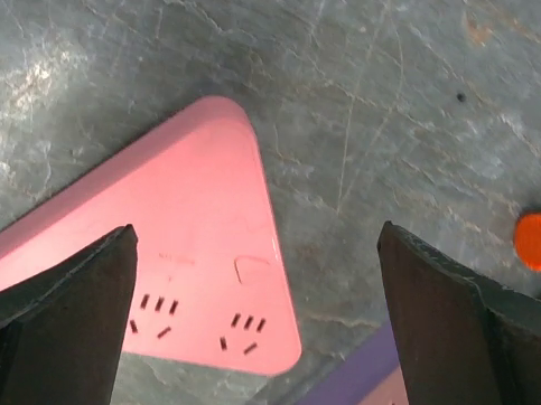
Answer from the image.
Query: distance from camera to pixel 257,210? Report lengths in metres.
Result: 0.198 metres
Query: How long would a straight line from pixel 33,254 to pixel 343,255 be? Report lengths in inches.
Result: 6.1 inches
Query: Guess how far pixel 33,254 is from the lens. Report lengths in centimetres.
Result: 18.5 centimetres
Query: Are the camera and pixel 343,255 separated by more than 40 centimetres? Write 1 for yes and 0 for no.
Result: 0
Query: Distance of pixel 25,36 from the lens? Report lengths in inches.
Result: 7.7 inches
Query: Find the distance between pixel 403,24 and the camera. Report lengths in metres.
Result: 0.240 metres
